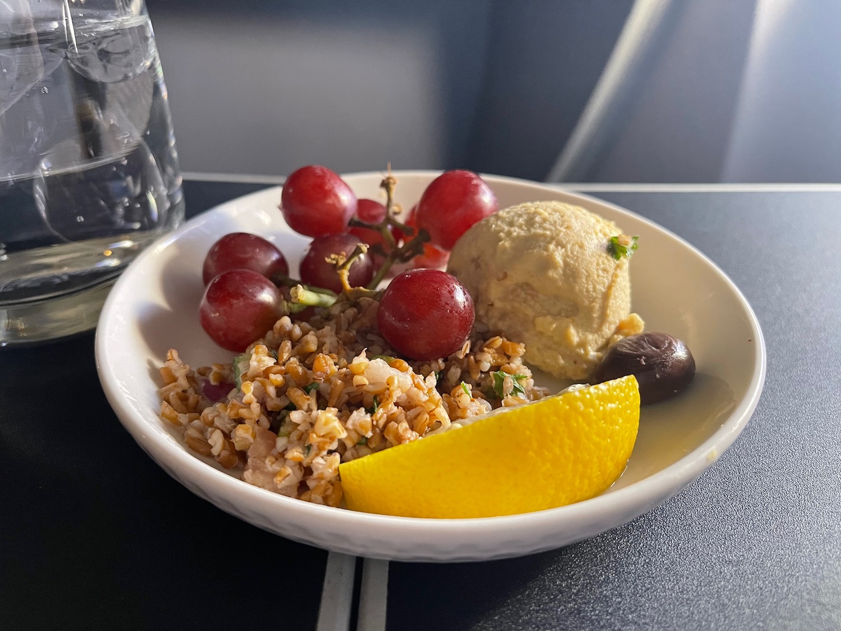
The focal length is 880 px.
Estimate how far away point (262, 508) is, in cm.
16.2
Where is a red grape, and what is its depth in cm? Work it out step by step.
Pixel: (425, 314)
Edge pixels: (377, 312), (475, 316)
Apparent size = √((475 - 377)² + (316 - 312)²) = 98 px
Physical size ≈ 2.3 cm
Distance from the camera = focal length · physical size / apparent size = 880 · 2.3 / 98 = 20.7 cm
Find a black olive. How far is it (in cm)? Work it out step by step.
Pixel: (649, 365)
Edge pixels: (601, 361), (694, 368)
Apparent size = √((694 - 601)² + (368 - 361)²) = 93 px
Physical size ≈ 2.2 cm
Distance from the camera = focal length · physical size / apparent size = 880 · 2.2 / 93 = 20.8 cm
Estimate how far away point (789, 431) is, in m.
0.222
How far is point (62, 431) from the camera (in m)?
0.214
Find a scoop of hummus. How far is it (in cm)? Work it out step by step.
Pixel: (548, 284)
Edge pixels: (479, 221), (614, 342)
Apparent size = √((614 - 479)² + (342 - 221)²) = 181 px
Physical size ≈ 4.6 cm
Distance from the camera = focal length · physical size / apparent size = 880 · 4.6 / 181 = 22.4 cm
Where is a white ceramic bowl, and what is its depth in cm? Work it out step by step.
Pixel: (656, 449)
Edge pixels: (101, 368), (757, 399)
Apparent size = √((757 - 101)² + (399 - 368)²) = 657 px
Physical size ≈ 15.2 cm
Distance from the camera = focal length · physical size / apparent size = 880 · 15.2 / 657 = 20.4 cm
